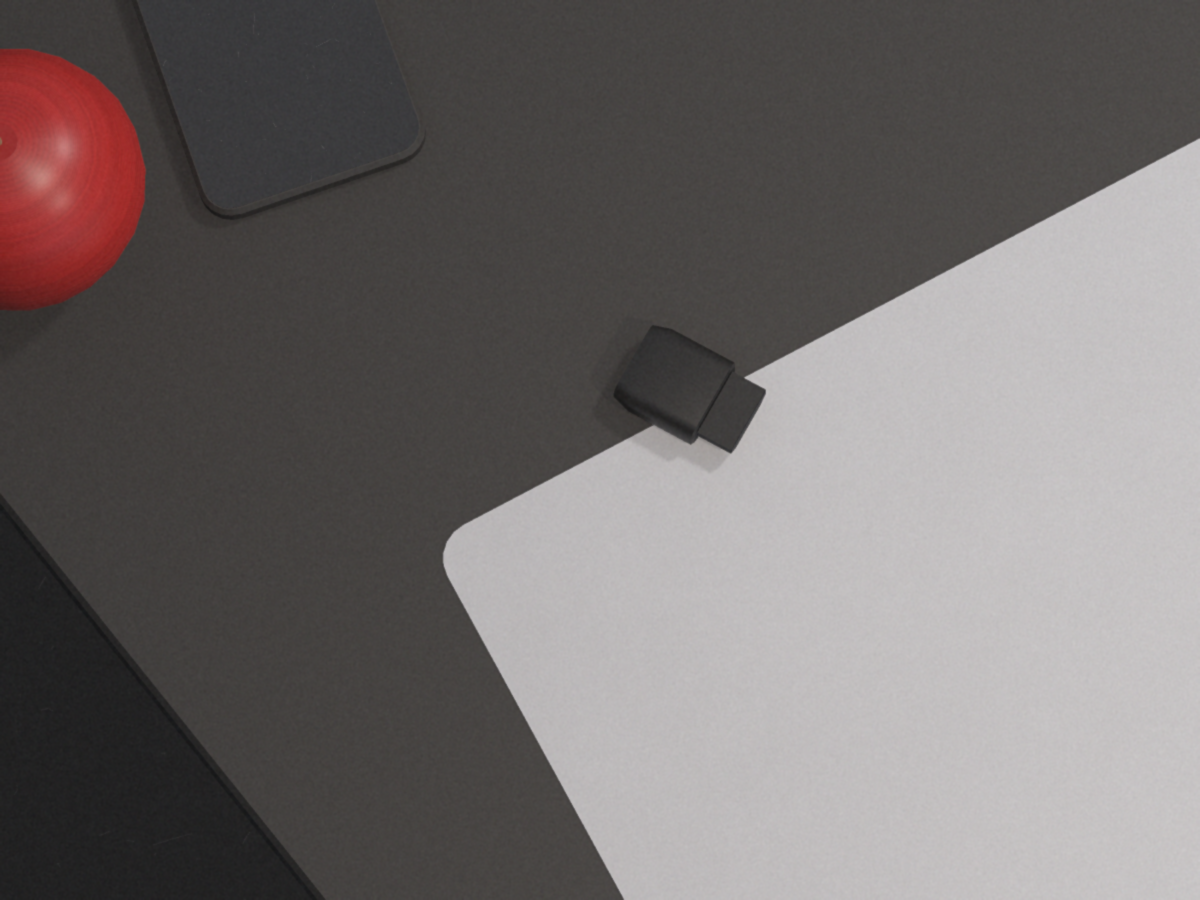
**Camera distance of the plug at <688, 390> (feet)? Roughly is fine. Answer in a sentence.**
The plug at <688, 390> sits about 5 feet away.

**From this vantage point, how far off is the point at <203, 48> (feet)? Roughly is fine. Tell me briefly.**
About 6 feet.

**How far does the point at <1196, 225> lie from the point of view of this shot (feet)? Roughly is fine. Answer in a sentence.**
It's roughly 5 feet from the lens.

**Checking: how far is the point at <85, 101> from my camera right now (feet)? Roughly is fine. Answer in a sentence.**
The point at <85, 101> sits about 5 feet away.

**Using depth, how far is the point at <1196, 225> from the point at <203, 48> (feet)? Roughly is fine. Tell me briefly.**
1 foot

